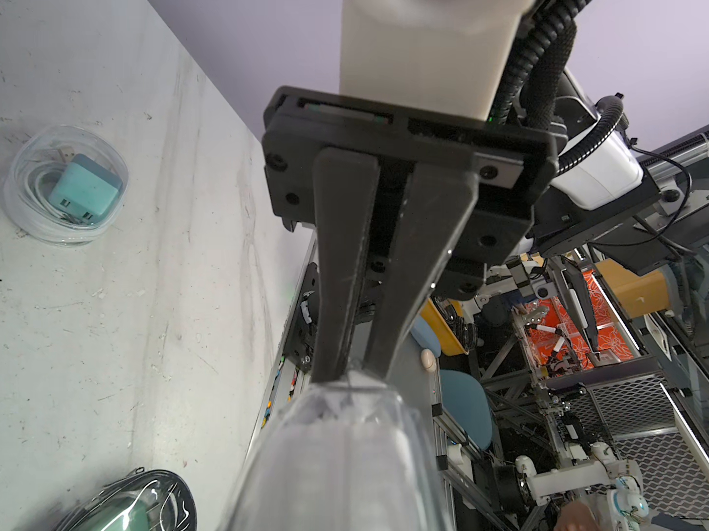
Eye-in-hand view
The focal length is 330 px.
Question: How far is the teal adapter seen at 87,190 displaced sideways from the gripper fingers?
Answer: 221 mm left

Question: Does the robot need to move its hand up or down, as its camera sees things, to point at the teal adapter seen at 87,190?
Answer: up

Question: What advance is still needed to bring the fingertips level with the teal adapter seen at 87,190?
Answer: 235 mm

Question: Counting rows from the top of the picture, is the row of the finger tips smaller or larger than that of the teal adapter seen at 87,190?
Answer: larger

